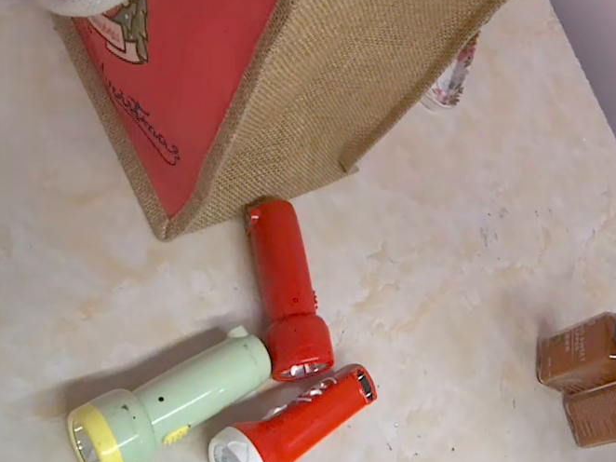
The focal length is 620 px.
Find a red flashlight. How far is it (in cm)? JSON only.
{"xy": [296, 335], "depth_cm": 42.0}
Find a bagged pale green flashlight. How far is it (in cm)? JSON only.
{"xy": [123, 425], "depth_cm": 33.8}
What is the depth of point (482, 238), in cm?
60.6
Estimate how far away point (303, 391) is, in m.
0.45
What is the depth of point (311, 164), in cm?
49.7
